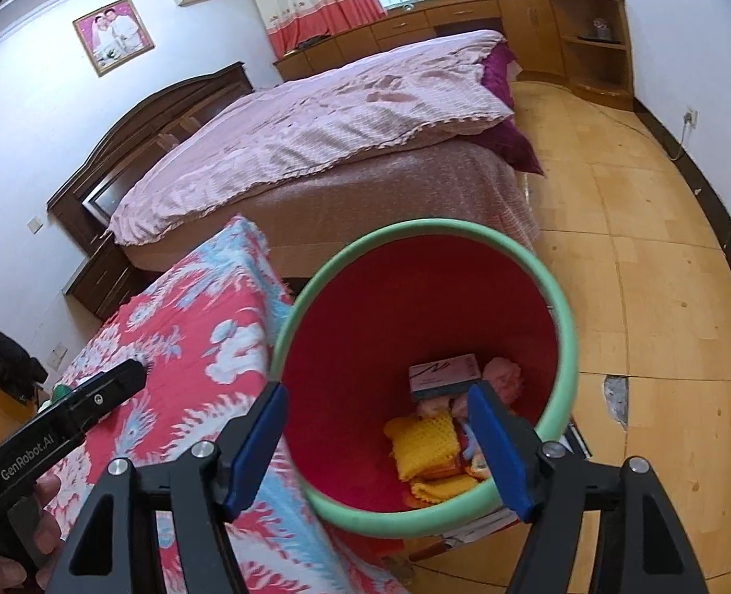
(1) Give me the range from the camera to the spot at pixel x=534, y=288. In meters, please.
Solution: 0.205 m.
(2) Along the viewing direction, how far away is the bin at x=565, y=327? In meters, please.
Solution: 0.164 m.
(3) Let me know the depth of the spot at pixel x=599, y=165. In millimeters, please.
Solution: 1025 mm.
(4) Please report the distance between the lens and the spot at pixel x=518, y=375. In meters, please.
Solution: 0.342 m.
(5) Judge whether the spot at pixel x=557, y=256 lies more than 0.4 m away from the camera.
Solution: Yes.
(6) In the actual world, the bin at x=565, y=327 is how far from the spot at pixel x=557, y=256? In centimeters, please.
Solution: 81.9 cm.
